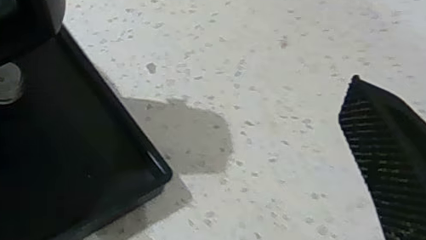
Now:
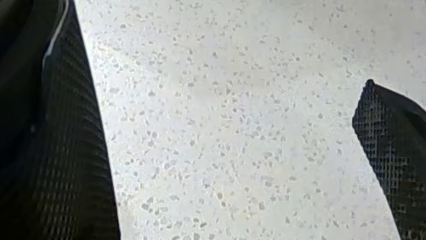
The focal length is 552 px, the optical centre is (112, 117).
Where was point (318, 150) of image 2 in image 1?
out of view
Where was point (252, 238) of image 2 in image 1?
out of view
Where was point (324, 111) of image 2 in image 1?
out of view
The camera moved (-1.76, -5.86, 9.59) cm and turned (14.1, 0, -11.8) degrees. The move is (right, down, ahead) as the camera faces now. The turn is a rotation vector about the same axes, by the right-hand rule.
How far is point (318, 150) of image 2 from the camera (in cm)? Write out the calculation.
In image 1: out of view, so can't triangulate
Depth ≈ 31.3 cm
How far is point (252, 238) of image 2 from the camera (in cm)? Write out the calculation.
In image 1: out of view, so can't triangulate
Depth ≈ 26.6 cm
